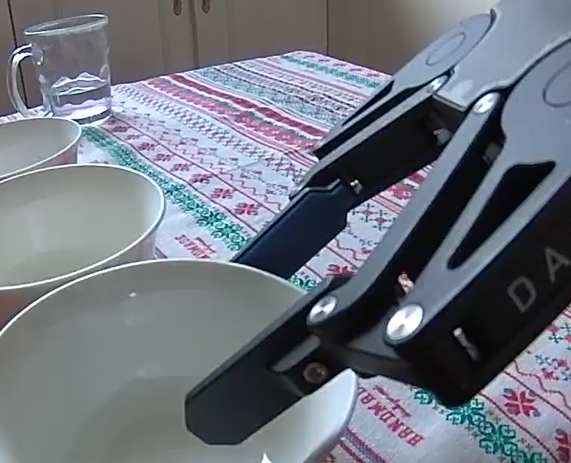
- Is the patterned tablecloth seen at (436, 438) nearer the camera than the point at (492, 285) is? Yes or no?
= No.
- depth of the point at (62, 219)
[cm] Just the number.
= 26.9
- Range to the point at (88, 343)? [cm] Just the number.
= 18.0
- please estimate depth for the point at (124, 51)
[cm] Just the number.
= 108.8
